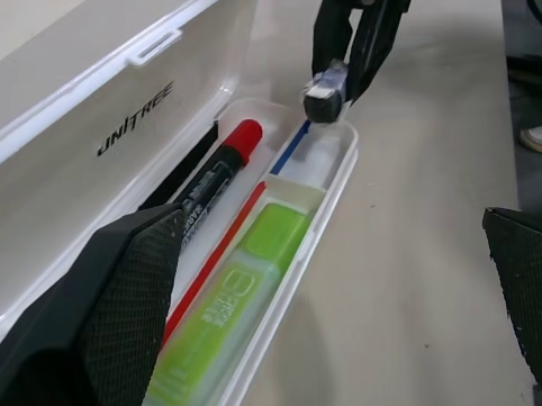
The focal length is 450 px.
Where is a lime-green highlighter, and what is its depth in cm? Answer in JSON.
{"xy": [196, 360], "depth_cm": 17.5}
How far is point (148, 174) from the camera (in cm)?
21.8
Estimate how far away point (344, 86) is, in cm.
23.8
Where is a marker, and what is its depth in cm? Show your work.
Position in the image: (206, 188)
Edges: (199, 170), (224, 189)
Size in pixels = sqrt((224 - 199)**2 + (189 - 170)**2) = 31 px
Real size ~ 1.6 cm
Distance from the camera = focal length * real size / size in pixels = 450 * 1.6 / 31 = 23.2 cm
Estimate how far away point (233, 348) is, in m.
0.182
